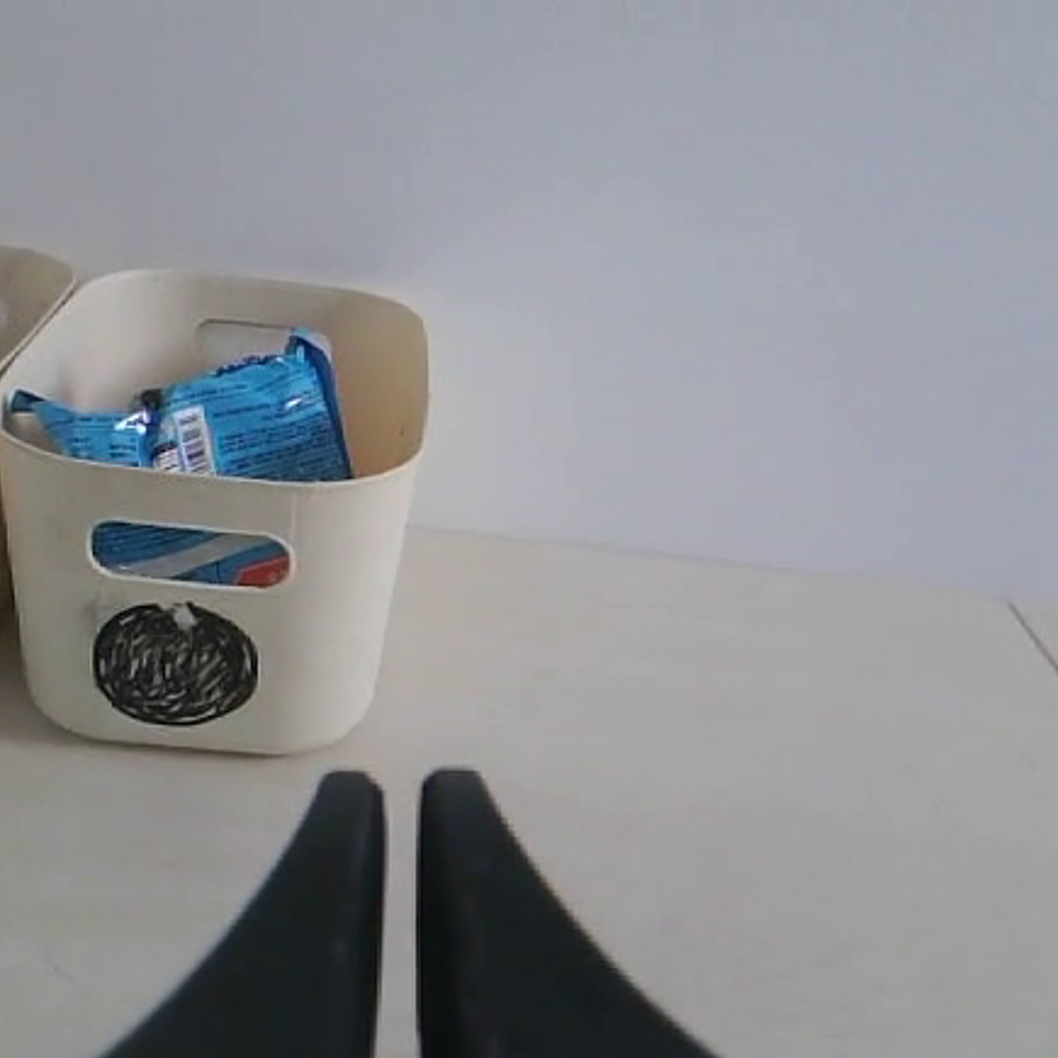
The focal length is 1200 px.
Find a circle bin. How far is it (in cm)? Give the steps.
Position in the image: (285, 655)
Opposite edges: (3, 493), (405, 529)
Size in the image = sqrt((405 - 3)^2 + (529 - 493)^2) = 404 px
Real size ≈ 15.7 cm
Depth = focal length * real size / size in the image = 1200 * 15.7 / 404 = 46.6 cm
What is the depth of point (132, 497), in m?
0.448
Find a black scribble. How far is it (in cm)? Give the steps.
Position in the image: (171, 667)
Opposite edges: (93, 665), (256, 665)
Size in the image = 256 - 93 = 163 px
Real size ≈ 6.7 cm
Depth = focal length * real size / size in the image = 1200 * 6.7 / 163 = 49.3 cm
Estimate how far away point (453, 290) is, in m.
0.656
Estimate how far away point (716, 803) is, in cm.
52.7
